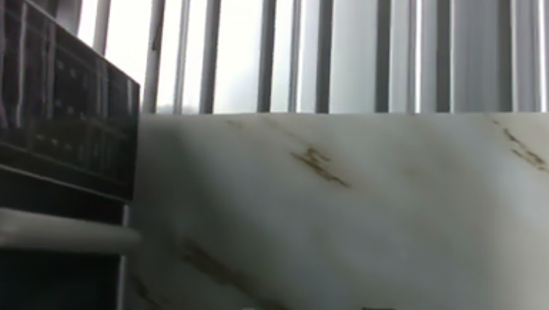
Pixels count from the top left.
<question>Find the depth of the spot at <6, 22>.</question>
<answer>28.2 centimeters</answer>
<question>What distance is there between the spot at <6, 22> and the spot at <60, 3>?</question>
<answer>21.4 centimeters</answer>
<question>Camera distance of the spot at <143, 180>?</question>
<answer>44.3 centimeters</answer>
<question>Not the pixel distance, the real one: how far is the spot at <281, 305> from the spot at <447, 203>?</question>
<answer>12.4 centimeters</answer>
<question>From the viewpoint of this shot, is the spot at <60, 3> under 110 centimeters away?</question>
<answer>yes</answer>
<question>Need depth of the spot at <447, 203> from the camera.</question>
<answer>40.7 centimeters</answer>
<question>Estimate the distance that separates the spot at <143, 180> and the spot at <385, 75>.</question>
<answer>17.9 centimeters</answer>
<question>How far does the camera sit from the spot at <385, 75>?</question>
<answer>43.2 centimeters</answer>
